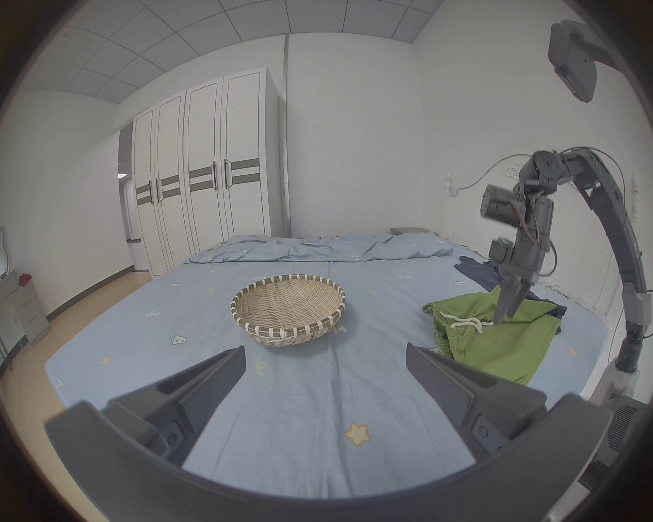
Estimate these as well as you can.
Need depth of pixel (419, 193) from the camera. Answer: 1.82 meters
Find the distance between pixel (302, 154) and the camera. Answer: 1.66 meters
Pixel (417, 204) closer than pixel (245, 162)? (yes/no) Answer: no
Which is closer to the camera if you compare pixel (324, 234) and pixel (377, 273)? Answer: pixel (377, 273)
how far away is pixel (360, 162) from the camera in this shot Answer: 1.71 meters
